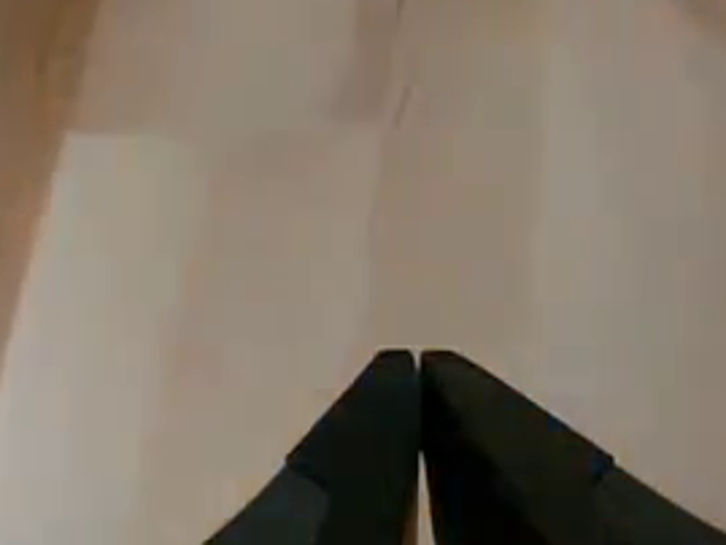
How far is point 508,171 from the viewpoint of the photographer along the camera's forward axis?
0.215 meters

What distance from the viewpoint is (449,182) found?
0.711ft

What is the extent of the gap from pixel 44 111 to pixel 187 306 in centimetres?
8.1

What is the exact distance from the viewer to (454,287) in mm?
206

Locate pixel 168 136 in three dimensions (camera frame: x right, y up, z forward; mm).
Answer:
(-54, 38, 238)

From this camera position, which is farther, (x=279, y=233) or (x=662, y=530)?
(x=279, y=233)

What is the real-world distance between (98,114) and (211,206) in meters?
0.049

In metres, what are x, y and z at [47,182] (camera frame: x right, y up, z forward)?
(-0.088, 0.025, 0.240)

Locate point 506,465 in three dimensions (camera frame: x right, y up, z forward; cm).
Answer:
(1.2, -1.6, 7.4)

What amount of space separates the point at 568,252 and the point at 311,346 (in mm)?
64

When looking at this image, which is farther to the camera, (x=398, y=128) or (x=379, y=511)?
(x=398, y=128)

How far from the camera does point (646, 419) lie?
186mm

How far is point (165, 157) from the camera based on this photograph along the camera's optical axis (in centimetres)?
23.6

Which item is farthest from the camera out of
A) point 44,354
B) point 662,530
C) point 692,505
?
point 44,354

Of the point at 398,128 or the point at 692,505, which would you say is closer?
the point at 692,505

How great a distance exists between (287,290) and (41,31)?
0.402 feet

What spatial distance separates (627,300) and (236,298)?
0.302 feet

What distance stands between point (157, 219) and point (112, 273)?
1.8 cm

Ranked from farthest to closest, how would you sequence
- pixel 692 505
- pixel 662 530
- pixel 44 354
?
1. pixel 44 354
2. pixel 692 505
3. pixel 662 530

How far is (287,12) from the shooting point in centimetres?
24.7

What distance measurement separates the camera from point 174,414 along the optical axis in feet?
0.680

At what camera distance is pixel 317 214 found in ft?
0.722

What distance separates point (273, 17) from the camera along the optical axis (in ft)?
0.810
